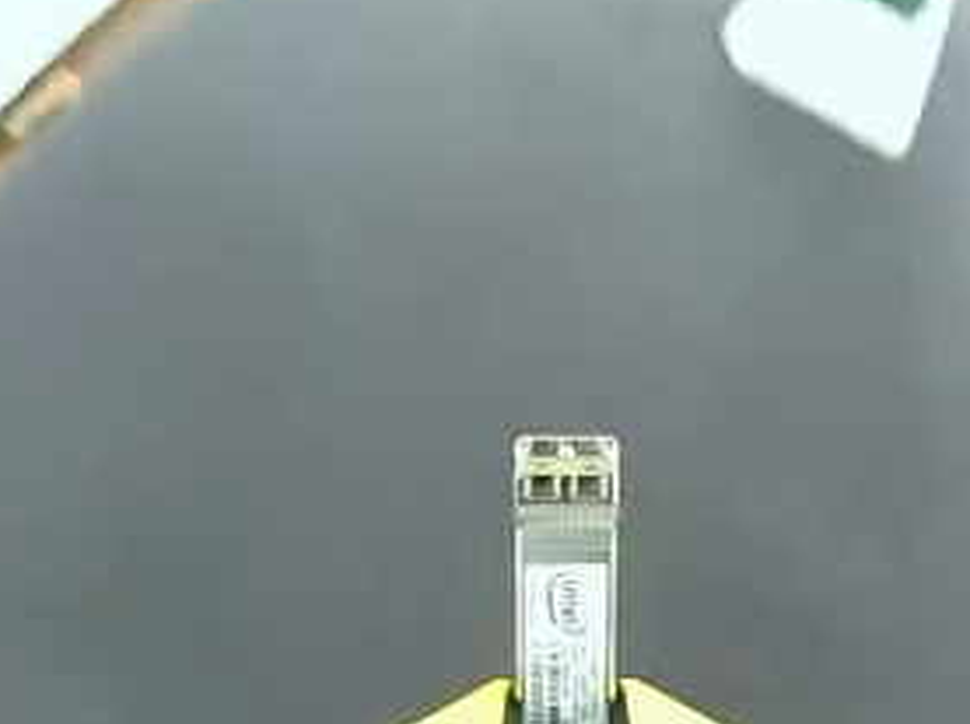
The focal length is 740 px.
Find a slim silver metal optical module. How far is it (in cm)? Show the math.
Pixel: (565, 473)
Edge pixels: (516, 626), (614, 626)
Apparent size = 614 - 516 = 98 px
Physical size ≈ 1.5 cm
Depth = focal length * physical size / apparent size = 740 * 1.5 / 98 = 11.3 cm
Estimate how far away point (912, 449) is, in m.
0.214
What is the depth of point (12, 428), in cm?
18.7
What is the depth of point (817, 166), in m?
0.252
